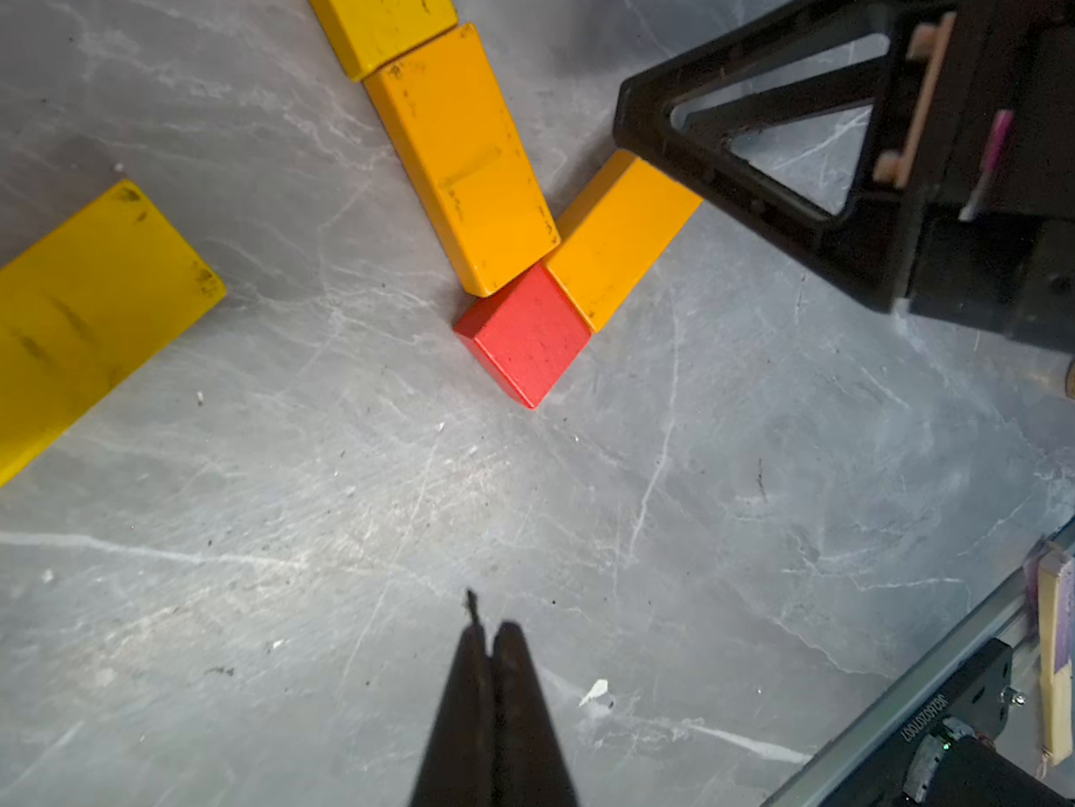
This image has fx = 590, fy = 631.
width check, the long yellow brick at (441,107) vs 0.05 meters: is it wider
No.

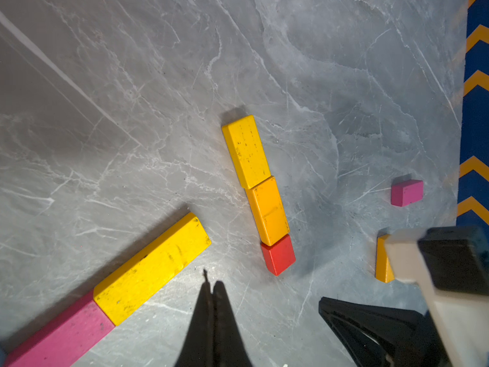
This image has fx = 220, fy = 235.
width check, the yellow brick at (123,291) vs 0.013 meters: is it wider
Yes.

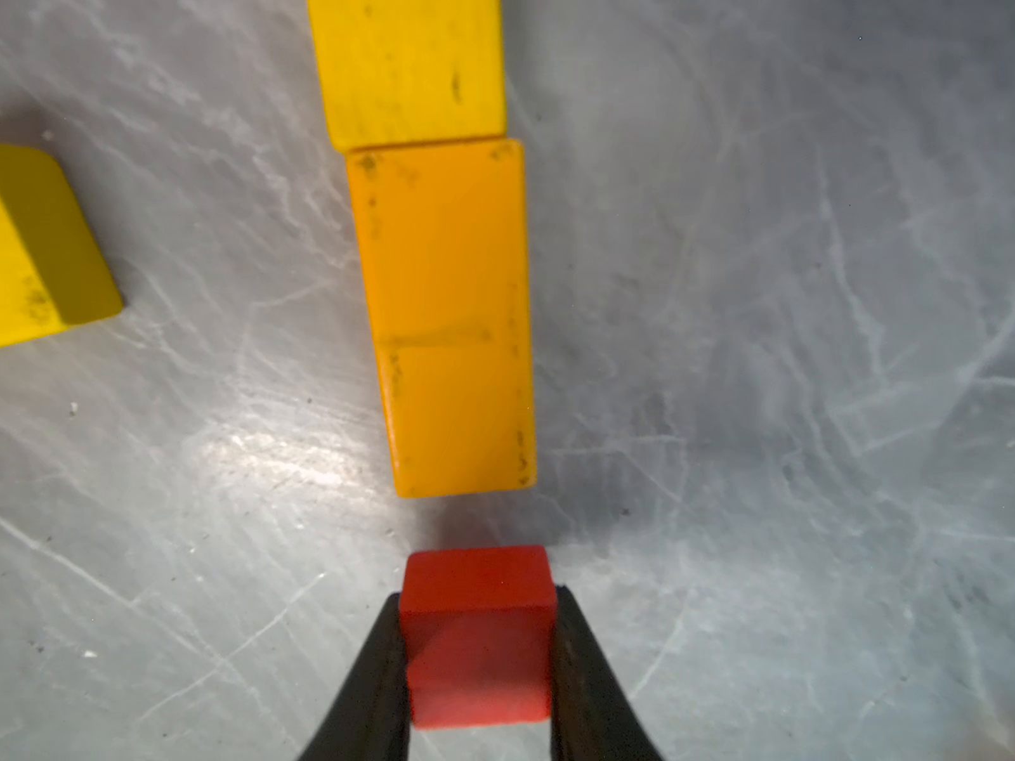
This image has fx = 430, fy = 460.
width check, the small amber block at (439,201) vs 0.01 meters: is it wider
Yes.

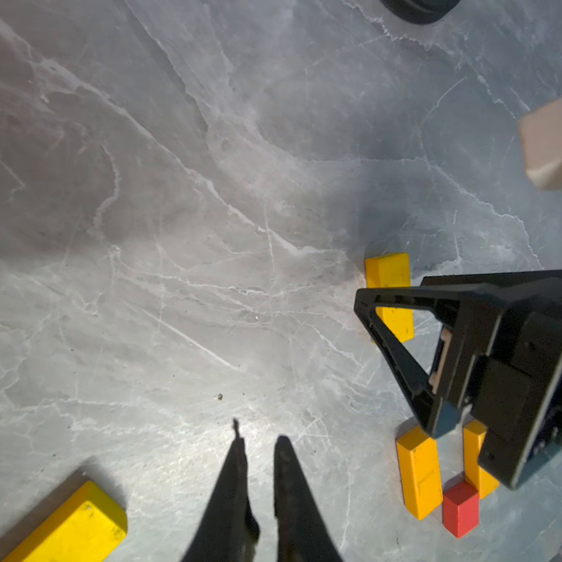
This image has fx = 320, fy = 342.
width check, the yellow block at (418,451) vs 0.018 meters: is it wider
Yes.

